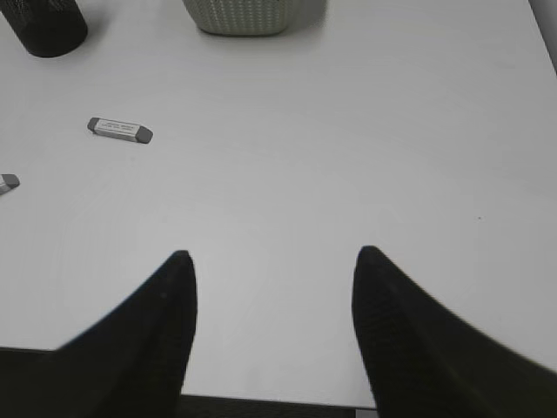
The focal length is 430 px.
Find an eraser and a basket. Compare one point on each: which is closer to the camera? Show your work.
Eraser: at (120, 130), depth ≈ 44.0 cm
Basket: at (244, 16), depth ≈ 48.5 cm
Depths: 44.0 < 48.5
Answer: eraser
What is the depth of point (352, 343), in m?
0.334
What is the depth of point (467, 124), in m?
0.438
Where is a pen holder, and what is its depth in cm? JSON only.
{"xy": [43, 21], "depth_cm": 48.0}
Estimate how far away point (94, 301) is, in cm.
35.9
